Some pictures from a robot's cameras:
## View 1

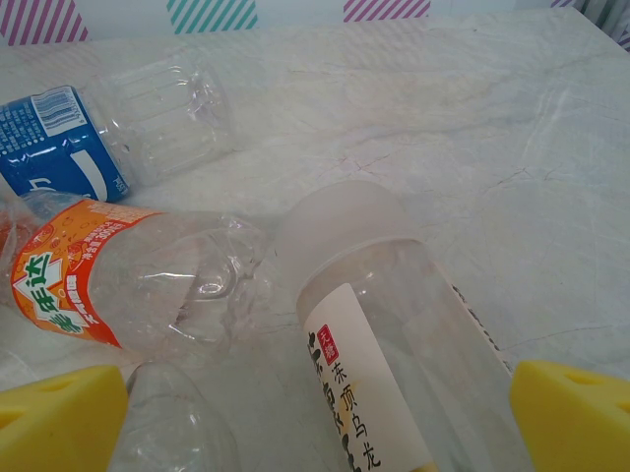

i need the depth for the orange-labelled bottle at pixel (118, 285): 5.4 inches
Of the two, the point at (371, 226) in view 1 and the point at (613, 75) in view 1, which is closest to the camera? The point at (371, 226) in view 1
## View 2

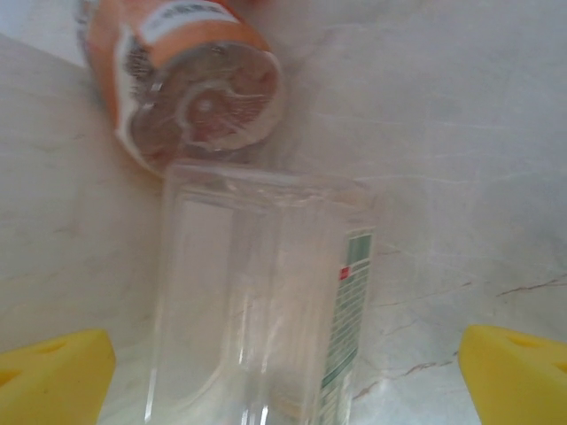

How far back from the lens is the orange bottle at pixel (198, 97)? 4.3 inches
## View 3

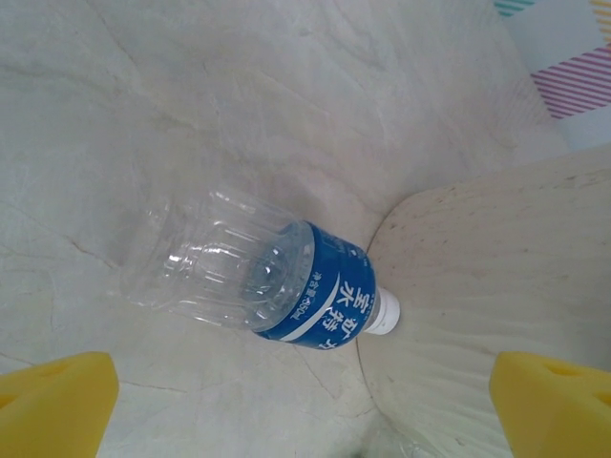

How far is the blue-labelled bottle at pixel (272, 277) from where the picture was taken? 7.5 inches
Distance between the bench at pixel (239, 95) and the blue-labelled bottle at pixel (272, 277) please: 4.7 inches
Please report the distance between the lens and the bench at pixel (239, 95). 9.2 inches
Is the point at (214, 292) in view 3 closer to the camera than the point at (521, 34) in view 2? No
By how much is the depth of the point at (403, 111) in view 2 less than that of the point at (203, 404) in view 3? 3.4 inches
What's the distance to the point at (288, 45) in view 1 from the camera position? 14.0 inches
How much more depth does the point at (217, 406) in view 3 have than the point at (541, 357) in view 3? 4.9 inches
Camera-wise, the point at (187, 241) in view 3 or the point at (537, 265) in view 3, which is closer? The point at (537, 265) in view 3
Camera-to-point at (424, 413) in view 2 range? 4.5 inches
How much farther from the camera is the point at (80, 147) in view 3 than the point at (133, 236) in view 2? 2.2 inches
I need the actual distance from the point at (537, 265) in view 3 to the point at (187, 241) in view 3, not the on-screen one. 7.1 inches
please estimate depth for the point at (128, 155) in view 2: 5.1 inches
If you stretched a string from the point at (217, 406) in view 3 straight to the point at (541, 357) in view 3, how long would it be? 6.9 inches
